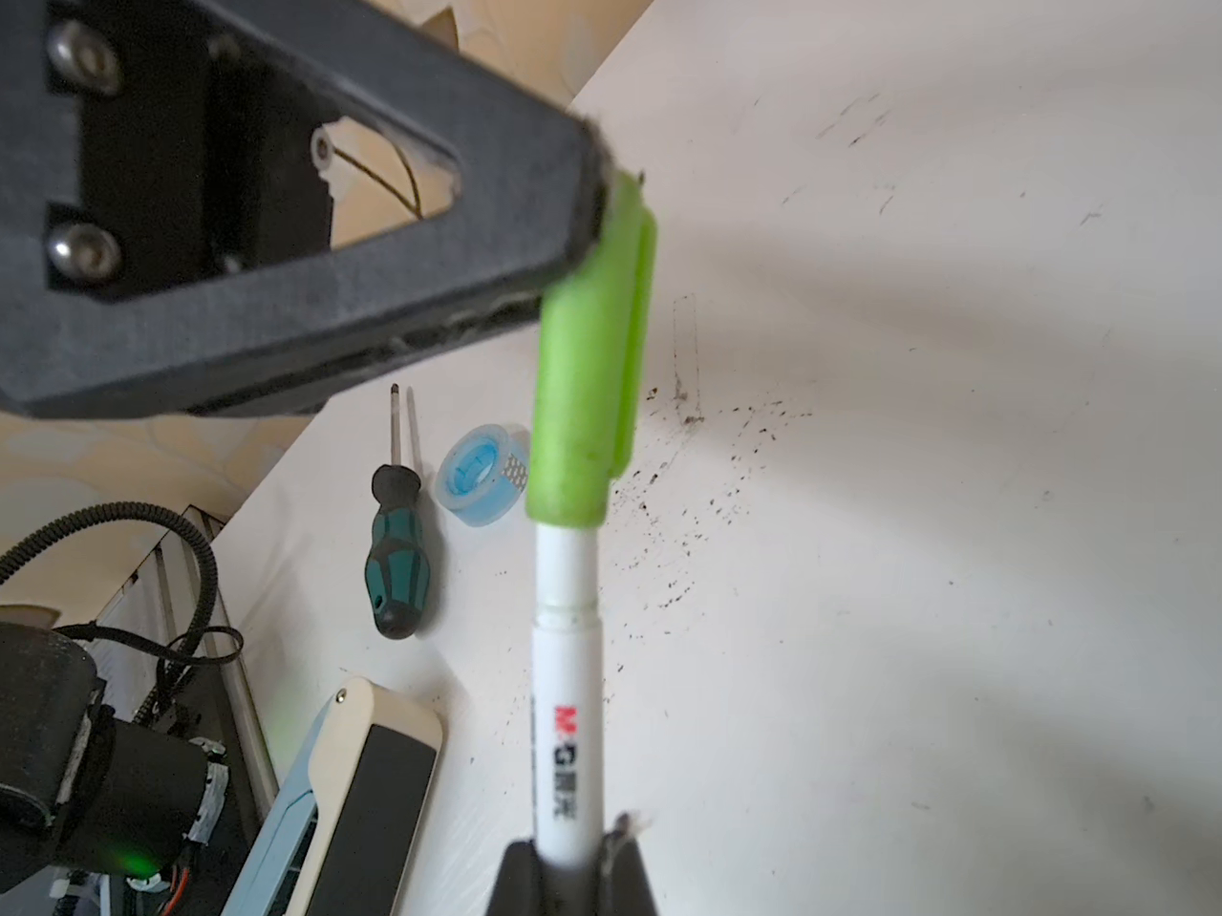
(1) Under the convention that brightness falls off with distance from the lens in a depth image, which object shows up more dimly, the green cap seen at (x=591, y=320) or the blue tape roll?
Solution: the blue tape roll
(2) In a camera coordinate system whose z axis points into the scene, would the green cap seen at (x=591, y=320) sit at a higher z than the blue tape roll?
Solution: no
